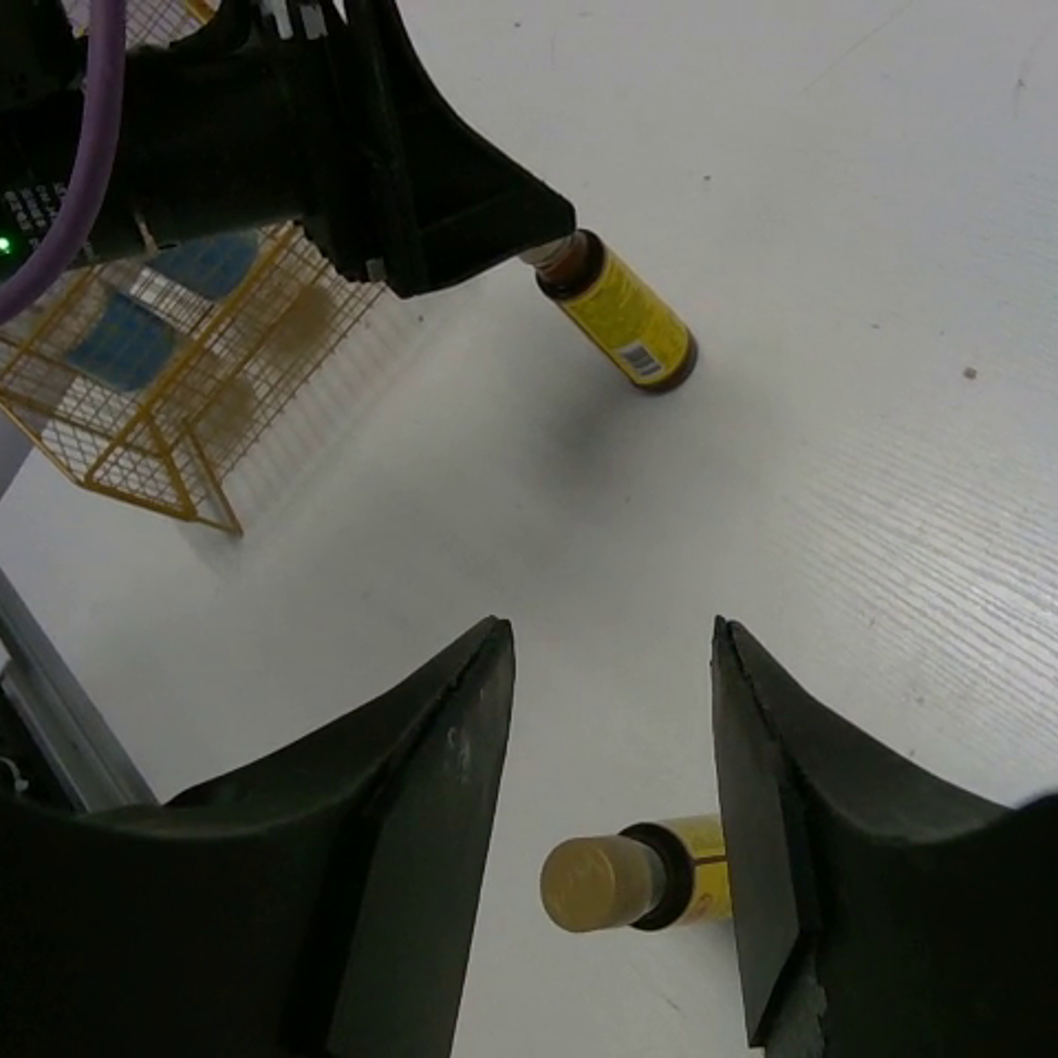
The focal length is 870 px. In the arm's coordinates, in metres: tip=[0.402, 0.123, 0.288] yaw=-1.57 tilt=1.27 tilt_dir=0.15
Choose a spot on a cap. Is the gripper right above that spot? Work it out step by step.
Cap: pixel (600, 882)
Spot straight below the gripper: (899, 772)
Offset right in the picture: about -0.067 m
Offset up in the picture: about -0.044 m
Picture right, in the arm's axes = (cos(yaw), sin(yaw)) = (cos(-1.57), sin(-1.57)) = (0.001, -1.000)
Picture up, in the arm's axes = (-sin(yaw), cos(yaw)) = (1.000, 0.001)
Move = offset right * picture right + offset up * picture up = -0.067 * (0.001, -1.000) + (-0.044) * (1.000, 0.001) = (-0.044, 0.067) m
New position = tip + move = (0.402, 0.123) + (-0.044, 0.067) = (0.358, 0.190) m
Length of the move = sqrt((-0.044)^2 + 0.067^2) = 0.080 m
Lined up (within 0.02 m)? 0.080 >= 0.02, so no
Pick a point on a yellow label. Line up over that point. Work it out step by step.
Yellow label: pixel (620, 314)
Spot straight below the gripper: (899, 772)
Offset right in the picture: about -0.100 m
Offset up in the picture: about 0.213 m
Picture right, in the arm's axes = (cos(yaw), sin(yaw)) = (cos(-1.57), sin(-1.57)) = (0.001, -1.000)
Picture up, in the arm's axes = (-sin(yaw), cos(yaw)) = (1.000, 0.001)
Move = offset right * picture right + offset up * picture up = -0.100 * (0.001, -1.000) + 0.213 * (1.000, 0.001) = (0.213, 0.100) m
New position = tip + move = (0.402, 0.123) + (0.213, 0.100) = (0.615, 0.223) m
Length of the move = sqrt(0.213^2 + 0.100^2) = 0.235 m
Lined up before moving (within 0.02 m)? 0.235 >= 0.02, so no
